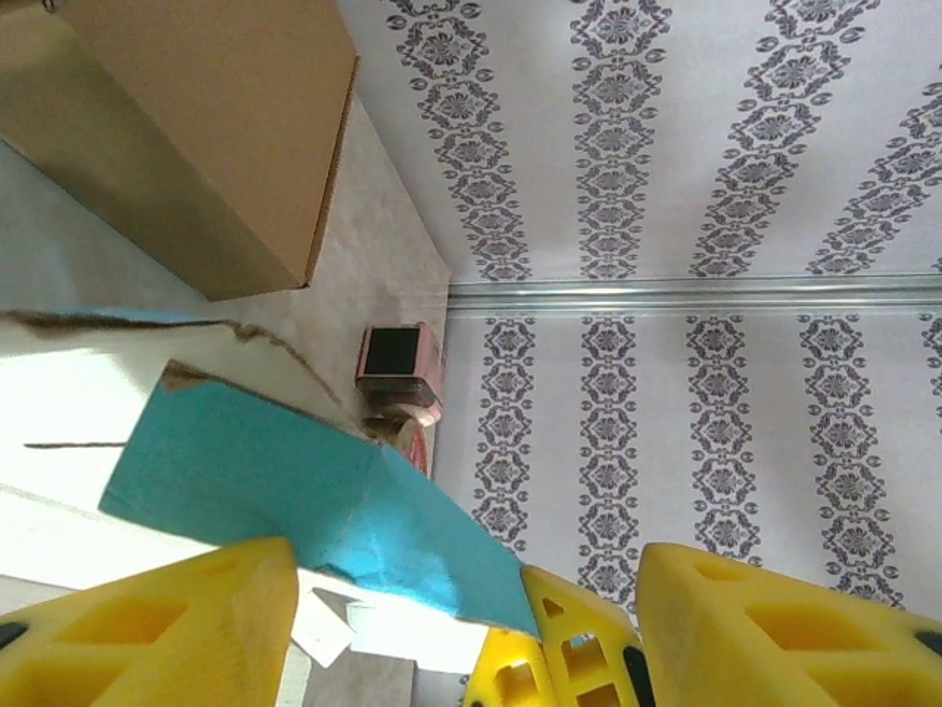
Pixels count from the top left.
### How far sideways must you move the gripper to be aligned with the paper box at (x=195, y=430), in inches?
Laterally, the paper box at (x=195, y=430) lies away from the gripper tips by 1.6 inches to the left.

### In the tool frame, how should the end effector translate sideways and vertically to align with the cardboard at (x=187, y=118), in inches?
The alignment correction needed for the cardboard at (x=187, y=118) in the end effector's frame is 3.7 inches to the left and 2.3 inches up.

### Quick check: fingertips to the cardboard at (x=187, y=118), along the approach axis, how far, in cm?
The forward offset of the cardboard at (x=187, y=118) from the gripper's fingertips along the gripper's axis is 13.9 centimeters.

